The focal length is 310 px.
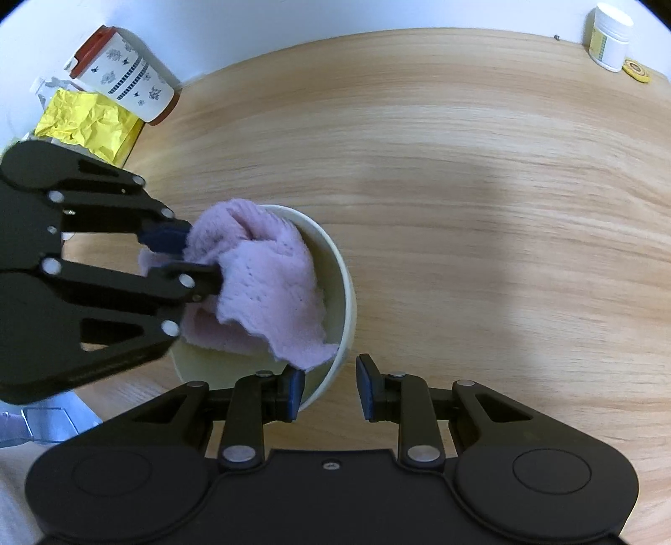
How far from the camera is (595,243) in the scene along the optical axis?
154 mm

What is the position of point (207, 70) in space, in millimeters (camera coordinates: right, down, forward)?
(-178, -311, 332)

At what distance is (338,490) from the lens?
0.156 feet

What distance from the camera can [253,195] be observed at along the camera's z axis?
0.844 feet

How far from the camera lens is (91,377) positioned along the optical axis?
8.3 cm

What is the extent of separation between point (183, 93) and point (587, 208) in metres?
0.50

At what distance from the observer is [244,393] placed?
8.7 centimetres

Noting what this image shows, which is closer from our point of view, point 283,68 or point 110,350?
point 110,350

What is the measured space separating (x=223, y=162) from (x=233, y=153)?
13 millimetres

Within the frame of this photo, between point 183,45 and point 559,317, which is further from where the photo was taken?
point 183,45

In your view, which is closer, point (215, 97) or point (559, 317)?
point (559, 317)

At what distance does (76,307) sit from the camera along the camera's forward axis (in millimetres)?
88

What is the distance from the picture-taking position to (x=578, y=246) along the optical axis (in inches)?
6.24

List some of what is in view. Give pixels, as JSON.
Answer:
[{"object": "yellow disc", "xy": [635, 71]}, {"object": "white jar", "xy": [610, 37]}]

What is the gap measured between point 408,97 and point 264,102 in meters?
0.15

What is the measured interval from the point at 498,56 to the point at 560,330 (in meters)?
0.25

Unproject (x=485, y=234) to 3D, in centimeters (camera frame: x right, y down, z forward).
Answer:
(9.7, -3.7, 18.4)

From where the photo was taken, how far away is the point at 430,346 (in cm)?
18.4
